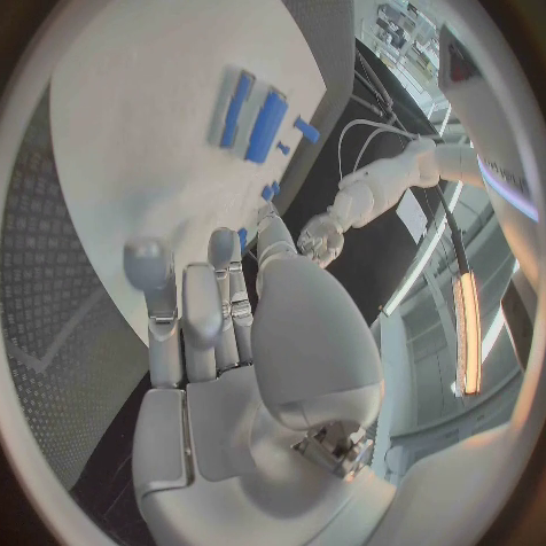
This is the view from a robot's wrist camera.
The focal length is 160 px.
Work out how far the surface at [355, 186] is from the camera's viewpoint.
around 13.3in
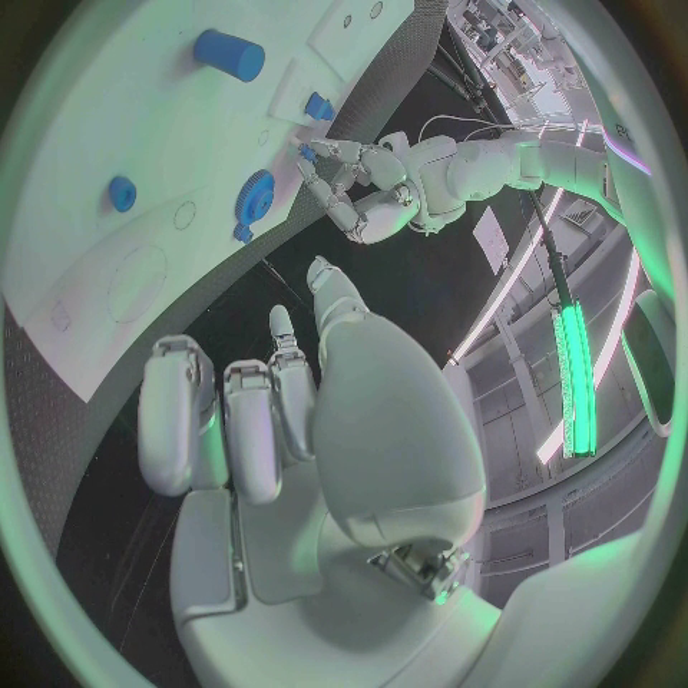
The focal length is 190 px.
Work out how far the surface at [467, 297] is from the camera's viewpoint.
around 40.5in
